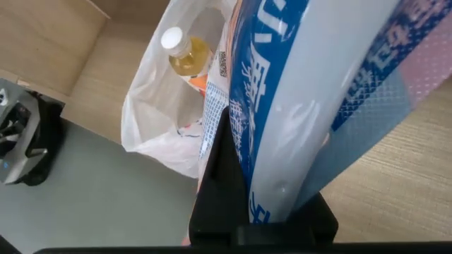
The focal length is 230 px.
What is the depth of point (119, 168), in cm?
144.0
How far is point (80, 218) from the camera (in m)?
1.417
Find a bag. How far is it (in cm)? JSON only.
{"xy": [162, 108], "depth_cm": 44.2}
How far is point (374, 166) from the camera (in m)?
0.345
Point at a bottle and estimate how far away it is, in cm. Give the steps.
Location: (188, 51)
Edges: (176, 72), (205, 42)
Size in the image = √((205 - 176)² + (72 - 42)²) = 42 px
Physical size ≈ 6.5 cm
Depth = focal length · physical size / size in the image = 230 · 6.5 / 42 = 35.6 cm
